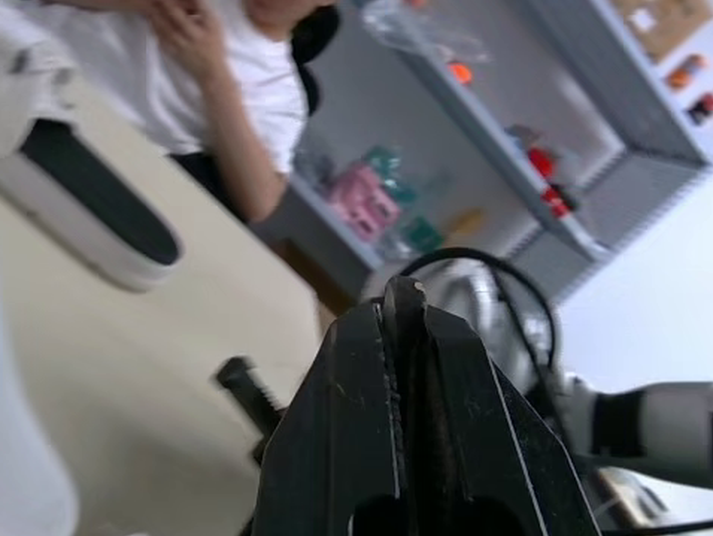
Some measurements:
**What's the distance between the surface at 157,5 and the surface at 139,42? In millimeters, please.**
95 millimeters

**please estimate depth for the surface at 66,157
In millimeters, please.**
353 millimeters

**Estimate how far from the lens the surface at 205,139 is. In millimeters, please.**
997 millimeters

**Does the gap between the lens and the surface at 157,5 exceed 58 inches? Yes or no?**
No

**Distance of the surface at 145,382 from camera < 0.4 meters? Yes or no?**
Yes

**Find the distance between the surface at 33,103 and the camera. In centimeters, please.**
30.8 centimeters

